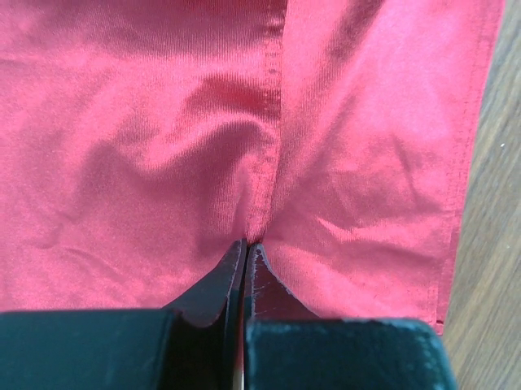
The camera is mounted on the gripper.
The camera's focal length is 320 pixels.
Question: Is the cloth located at (x=177, y=129) on the left or right of the gripper as seen in the photo? Use a full sentence.
Answer: Relative to the end effector, the cloth located at (x=177, y=129) falls on the left.

Question: How far does the cloth located at (x=177, y=129) lie from the point of view of this shot? Use a full sentence.
Answer: The camera's distance to the cloth located at (x=177, y=129) comes out to 135 millimetres.

